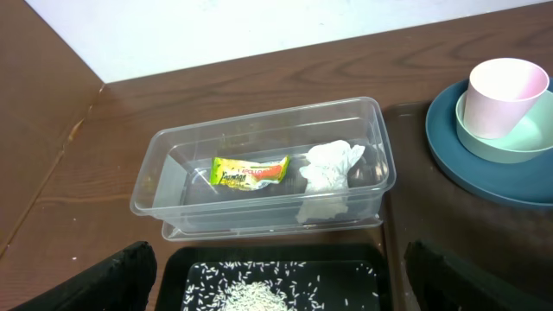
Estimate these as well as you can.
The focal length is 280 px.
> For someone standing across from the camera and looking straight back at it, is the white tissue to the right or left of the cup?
right
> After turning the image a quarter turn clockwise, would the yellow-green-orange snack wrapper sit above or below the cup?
above
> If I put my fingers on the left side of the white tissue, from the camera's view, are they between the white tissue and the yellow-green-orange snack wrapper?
yes
